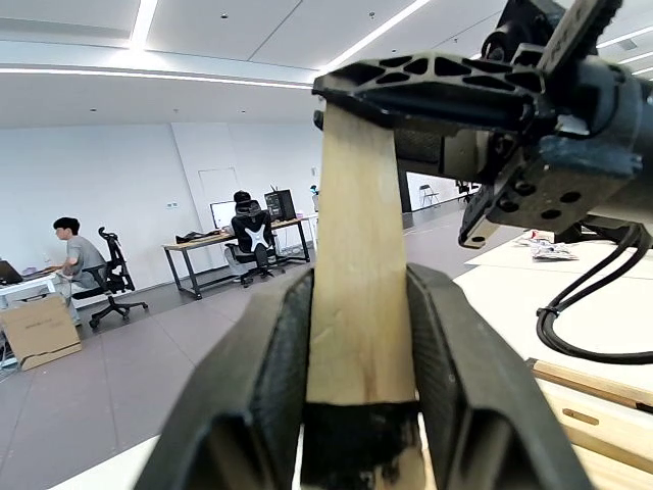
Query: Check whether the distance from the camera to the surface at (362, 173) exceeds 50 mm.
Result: Yes
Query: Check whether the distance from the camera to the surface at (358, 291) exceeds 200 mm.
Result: No
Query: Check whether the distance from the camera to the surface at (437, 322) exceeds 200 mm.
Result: No
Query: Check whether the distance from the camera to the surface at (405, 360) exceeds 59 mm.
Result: Yes
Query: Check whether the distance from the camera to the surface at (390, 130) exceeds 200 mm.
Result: No
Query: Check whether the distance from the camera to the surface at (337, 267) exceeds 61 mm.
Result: Yes
